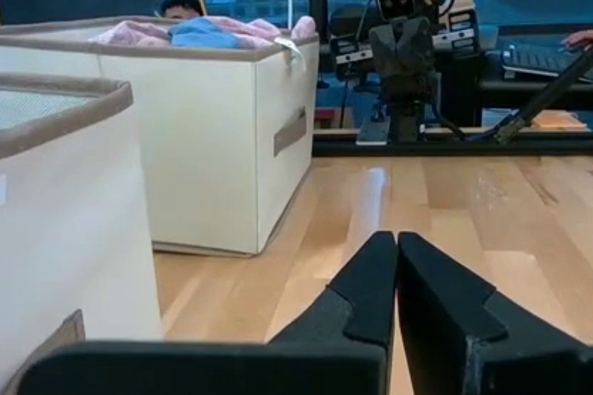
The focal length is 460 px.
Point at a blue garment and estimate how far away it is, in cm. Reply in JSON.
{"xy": [196, 33], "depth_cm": 51.5}
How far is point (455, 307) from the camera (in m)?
0.068
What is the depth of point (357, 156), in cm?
77.8
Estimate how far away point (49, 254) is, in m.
0.190
